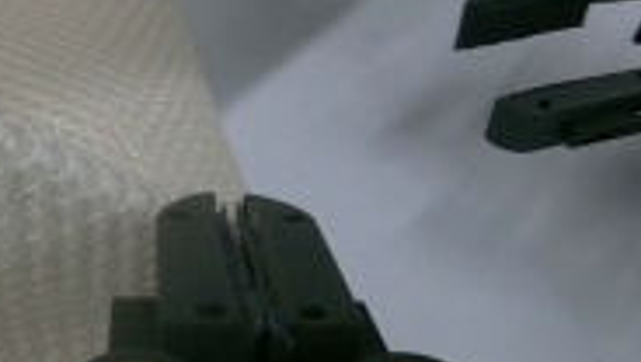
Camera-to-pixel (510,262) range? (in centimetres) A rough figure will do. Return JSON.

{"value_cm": 27}

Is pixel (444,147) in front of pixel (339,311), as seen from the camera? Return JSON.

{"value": false}

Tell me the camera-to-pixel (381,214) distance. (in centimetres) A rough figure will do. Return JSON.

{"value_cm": 25}

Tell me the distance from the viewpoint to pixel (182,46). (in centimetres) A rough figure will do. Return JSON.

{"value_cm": 23}

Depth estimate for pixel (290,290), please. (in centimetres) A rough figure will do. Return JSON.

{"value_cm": 8}

